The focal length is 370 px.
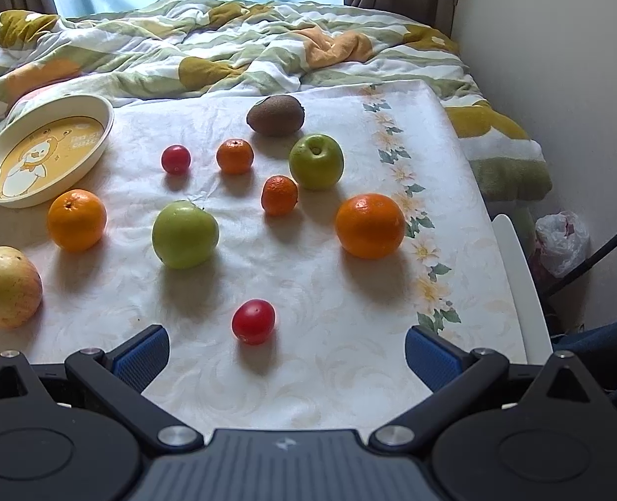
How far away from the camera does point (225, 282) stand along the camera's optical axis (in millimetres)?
292

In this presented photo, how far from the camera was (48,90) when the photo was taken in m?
0.690

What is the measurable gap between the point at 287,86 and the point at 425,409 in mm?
785

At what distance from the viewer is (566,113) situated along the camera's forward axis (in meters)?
0.685

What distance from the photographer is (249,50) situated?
0.867 meters

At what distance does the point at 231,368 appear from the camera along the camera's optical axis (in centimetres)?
25.1

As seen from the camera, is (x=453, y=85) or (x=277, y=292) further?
(x=453, y=85)

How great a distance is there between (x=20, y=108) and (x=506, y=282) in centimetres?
106.3

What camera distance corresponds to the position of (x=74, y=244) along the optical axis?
277 millimetres

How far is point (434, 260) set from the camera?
1.029 ft

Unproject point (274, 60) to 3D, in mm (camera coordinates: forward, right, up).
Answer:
(762, -73, 434)

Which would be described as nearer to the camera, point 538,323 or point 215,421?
point 215,421

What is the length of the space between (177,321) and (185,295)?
2.4 cm

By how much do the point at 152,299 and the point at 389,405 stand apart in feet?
0.652

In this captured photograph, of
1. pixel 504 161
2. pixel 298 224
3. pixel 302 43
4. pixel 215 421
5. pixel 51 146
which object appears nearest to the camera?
pixel 215 421

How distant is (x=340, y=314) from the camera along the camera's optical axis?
0.927 feet

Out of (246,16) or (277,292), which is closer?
(277,292)

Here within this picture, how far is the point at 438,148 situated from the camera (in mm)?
395

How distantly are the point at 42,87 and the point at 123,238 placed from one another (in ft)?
2.735

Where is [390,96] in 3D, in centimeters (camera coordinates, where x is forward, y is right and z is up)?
(45.8, 11.2, 20.6)

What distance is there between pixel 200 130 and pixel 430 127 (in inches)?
10.77

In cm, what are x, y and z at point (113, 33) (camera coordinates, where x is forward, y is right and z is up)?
(80.9, -54.3, 61.6)

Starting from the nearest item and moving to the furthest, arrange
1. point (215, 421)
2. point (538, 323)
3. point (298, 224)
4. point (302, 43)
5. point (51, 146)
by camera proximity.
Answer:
1. point (215, 421)
2. point (538, 323)
3. point (298, 224)
4. point (51, 146)
5. point (302, 43)
